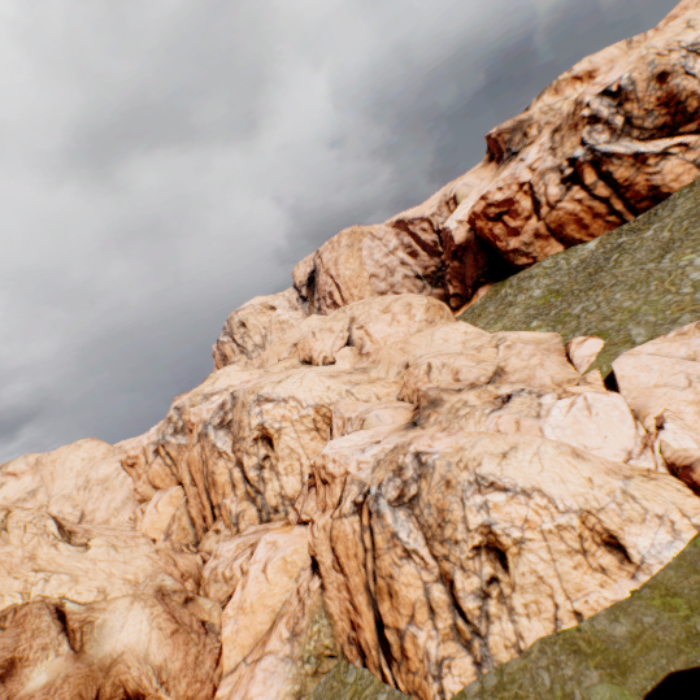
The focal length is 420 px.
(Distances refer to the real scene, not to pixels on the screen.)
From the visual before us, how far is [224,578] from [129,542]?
26.0 ft

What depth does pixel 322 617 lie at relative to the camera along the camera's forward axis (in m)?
22.0

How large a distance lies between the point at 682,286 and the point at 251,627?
35.5 m

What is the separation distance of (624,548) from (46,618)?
2477cm

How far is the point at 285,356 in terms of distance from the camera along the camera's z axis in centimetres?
6362

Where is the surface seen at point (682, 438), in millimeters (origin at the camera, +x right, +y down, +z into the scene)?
(14838, 3958, 19110)

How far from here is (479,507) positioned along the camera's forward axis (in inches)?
686

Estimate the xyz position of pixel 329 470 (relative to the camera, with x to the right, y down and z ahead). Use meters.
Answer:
(-1.30, 7.24, 24.91)

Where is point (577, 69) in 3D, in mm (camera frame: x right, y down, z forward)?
(33226, -41183, 61940)

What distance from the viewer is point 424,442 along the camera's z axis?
21386mm

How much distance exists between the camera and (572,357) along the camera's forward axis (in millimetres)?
30066

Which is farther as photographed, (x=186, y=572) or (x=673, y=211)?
(x=673, y=211)

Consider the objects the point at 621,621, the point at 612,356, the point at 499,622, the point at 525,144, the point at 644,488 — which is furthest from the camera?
the point at 525,144

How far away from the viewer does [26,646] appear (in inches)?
675

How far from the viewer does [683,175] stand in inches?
1602

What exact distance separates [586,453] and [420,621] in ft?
35.9

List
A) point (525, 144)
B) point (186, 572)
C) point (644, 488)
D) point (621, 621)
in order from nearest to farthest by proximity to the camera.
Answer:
point (621, 621) → point (644, 488) → point (186, 572) → point (525, 144)

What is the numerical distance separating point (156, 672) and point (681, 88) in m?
60.3

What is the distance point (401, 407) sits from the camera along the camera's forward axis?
34.9m

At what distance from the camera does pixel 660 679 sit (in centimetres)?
1267

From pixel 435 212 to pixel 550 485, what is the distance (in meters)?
67.6

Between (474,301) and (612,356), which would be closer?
(612,356)

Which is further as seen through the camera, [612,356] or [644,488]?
[612,356]
